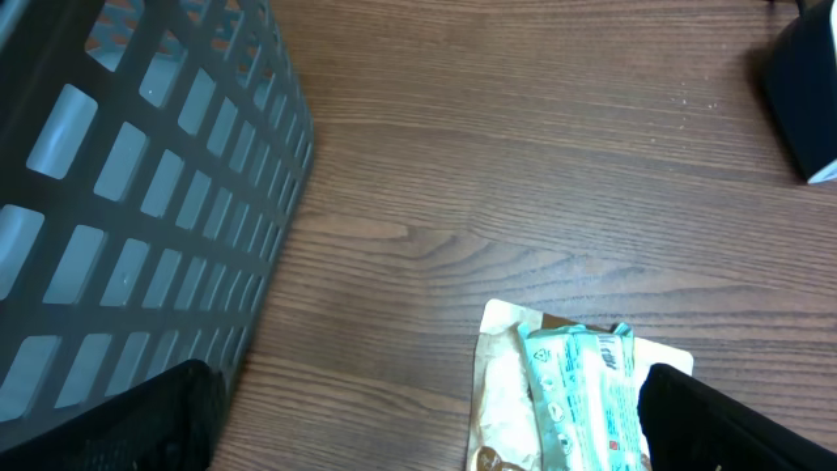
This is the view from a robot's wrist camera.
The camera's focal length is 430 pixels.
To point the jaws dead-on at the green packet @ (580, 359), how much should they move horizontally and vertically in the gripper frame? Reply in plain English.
The in-plane displacement from the gripper axis to the green packet @ (580, 359) amounts to 10.8 centimetres right and 12.7 centimetres down.
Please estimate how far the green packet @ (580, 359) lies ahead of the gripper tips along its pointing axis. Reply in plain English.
Along where the gripper points, the separation between its tips and the green packet @ (580, 359) is 14.9 centimetres.
